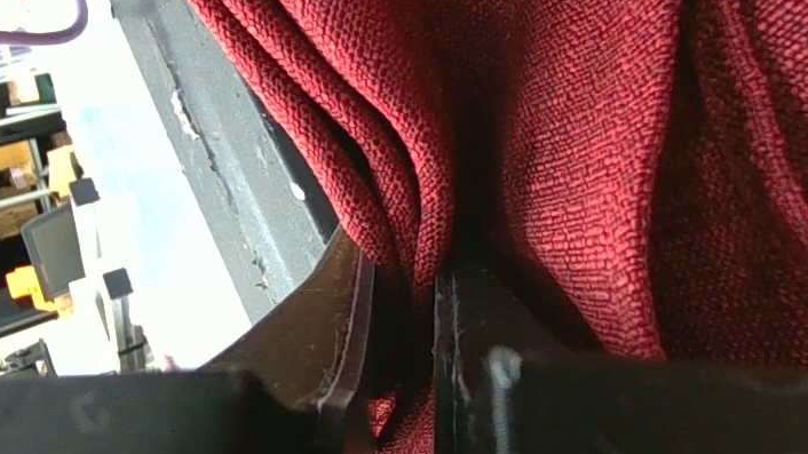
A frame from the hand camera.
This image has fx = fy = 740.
Q1. How far do I need to slide sideways to line up with the cloth at pixel 671,8? (in inches)
A1. Around 1.2 in right.

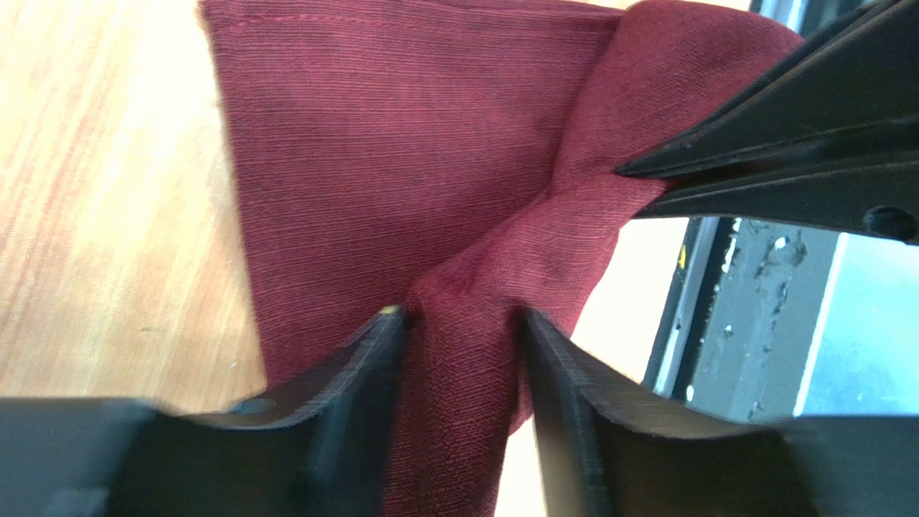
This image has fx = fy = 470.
Q2. How far do I need to slide sideways to line up with the cloth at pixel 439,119? (in inches)
A2. Around 0.4 in left.

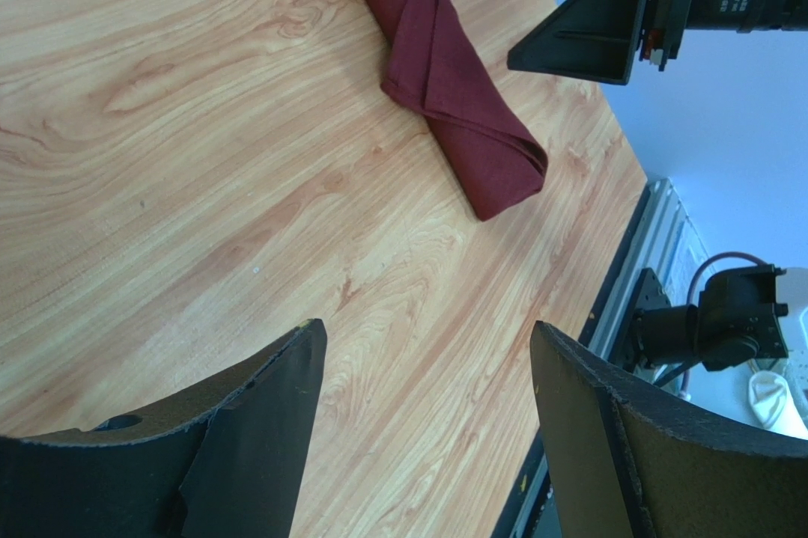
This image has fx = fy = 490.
Q3. How far do I need to slide sideways to line up with the maroon napkin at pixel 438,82? (in inches)
A3. Around 0.2 in right.

